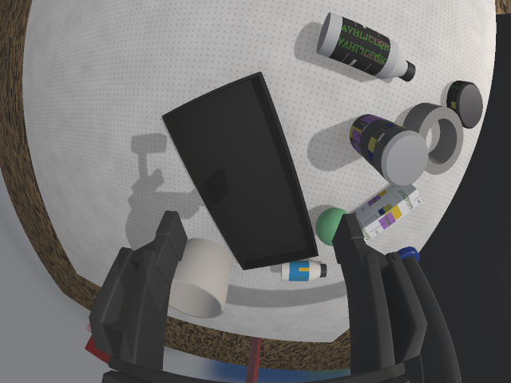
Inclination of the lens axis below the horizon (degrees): 61
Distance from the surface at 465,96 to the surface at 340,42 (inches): 9.9
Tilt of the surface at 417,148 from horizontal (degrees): 0
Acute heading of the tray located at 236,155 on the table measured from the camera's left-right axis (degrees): 70
